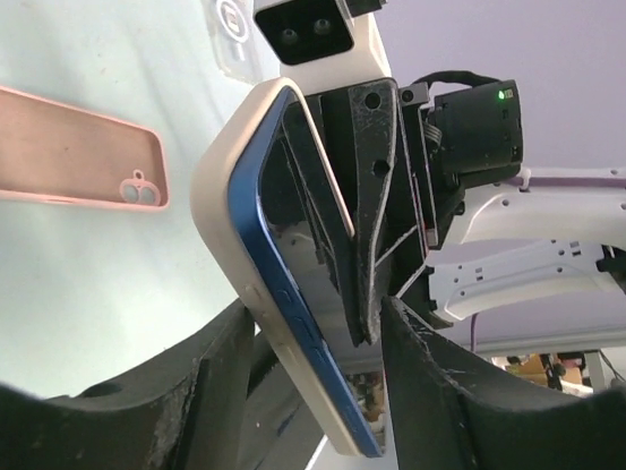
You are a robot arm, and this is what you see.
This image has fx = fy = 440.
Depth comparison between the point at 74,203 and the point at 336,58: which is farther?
point at 74,203
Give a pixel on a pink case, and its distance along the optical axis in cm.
62,147, 32.7 centimetres
